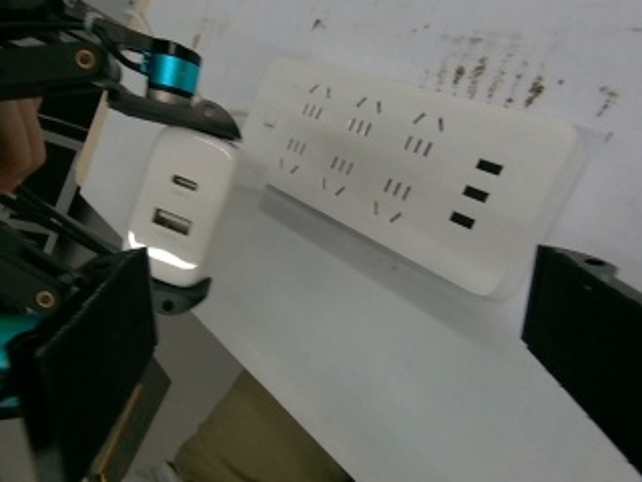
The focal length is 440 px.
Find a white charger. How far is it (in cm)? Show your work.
Position in the image: (181, 201)
Opposite edges: (157, 277), (202, 136)
Size in the image = sqrt((202 - 157)^2 + (277 - 136)^2) = 148 px
Actual size ≈ 4.5 cm
Depth = focal length * actual size / size in the image = 440 * 4.5 / 148 = 13.4 cm
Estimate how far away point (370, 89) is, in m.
0.26
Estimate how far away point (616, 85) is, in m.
0.20
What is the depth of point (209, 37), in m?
0.43
